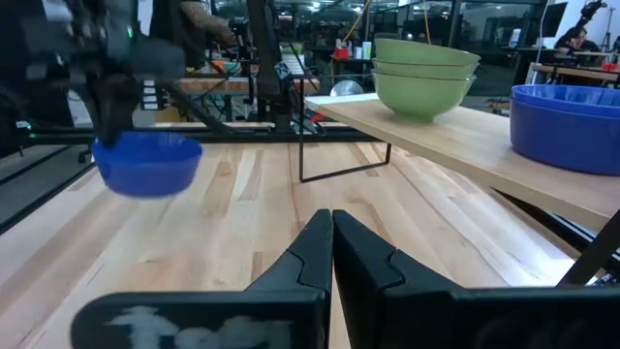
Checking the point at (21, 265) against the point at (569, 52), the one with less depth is the point at (21, 265).
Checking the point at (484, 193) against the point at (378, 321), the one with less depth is the point at (378, 321).
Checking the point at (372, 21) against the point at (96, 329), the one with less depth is the point at (96, 329).
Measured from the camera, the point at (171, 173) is thirty-three centimetres away.
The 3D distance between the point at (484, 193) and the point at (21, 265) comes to sixty-four centimetres.
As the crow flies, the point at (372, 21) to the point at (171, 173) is four hundred thirty centimetres.
